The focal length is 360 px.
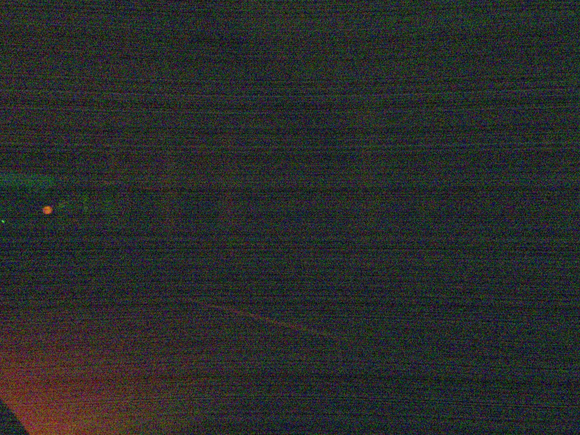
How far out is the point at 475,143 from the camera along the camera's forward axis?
1919 centimetres

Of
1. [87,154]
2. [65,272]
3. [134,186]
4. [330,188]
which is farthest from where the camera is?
[330,188]

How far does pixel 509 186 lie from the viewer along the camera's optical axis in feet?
99.4

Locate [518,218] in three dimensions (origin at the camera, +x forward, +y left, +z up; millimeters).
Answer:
(26821, -16433, -49)

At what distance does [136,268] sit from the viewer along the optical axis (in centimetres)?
1113

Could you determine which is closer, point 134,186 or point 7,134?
point 7,134

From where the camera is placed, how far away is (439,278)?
883 cm

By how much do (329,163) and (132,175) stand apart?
13066 millimetres

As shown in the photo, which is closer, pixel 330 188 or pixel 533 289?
pixel 533 289

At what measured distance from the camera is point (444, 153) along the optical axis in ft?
71.1

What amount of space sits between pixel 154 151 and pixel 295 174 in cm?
1289

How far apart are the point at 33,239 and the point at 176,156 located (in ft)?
61.1

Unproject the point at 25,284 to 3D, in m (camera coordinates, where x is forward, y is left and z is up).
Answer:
(8.54, 6.45, -1.58)

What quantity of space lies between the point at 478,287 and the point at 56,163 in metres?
22.6

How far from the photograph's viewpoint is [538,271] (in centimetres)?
669

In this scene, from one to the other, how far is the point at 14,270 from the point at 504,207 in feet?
102

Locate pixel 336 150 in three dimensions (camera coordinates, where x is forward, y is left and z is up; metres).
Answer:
(24.36, -3.13, 4.33)

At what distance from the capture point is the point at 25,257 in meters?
14.9

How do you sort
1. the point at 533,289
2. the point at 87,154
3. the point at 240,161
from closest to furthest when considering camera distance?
the point at 533,289 → the point at 240,161 → the point at 87,154

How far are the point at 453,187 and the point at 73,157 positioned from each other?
98.0 ft

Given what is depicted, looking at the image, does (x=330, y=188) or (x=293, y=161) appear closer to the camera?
(x=293, y=161)

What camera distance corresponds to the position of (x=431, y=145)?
19373 mm

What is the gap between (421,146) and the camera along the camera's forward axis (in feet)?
63.7
